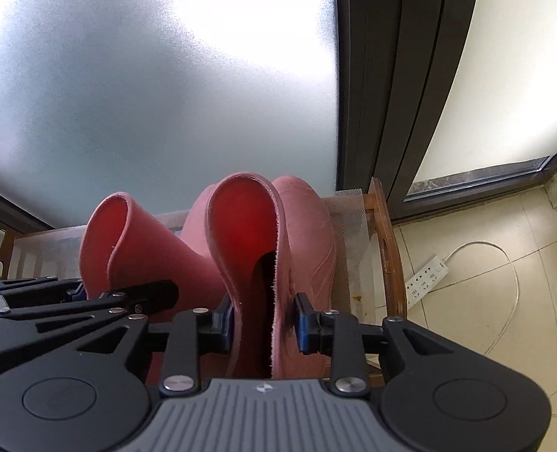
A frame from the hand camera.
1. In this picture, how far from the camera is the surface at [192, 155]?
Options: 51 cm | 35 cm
51 cm
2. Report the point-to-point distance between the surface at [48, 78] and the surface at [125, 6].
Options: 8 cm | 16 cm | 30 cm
16 cm
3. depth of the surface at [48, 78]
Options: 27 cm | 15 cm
27 cm
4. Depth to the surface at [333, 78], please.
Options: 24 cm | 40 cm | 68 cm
40 cm
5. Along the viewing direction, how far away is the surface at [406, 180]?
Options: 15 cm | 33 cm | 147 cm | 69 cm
69 cm
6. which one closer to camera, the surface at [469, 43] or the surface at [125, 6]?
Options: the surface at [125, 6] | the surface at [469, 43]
the surface at [125, 6]
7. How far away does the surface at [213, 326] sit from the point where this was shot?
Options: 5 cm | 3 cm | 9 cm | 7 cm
9 cm
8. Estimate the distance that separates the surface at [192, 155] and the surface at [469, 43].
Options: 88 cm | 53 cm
53 cm
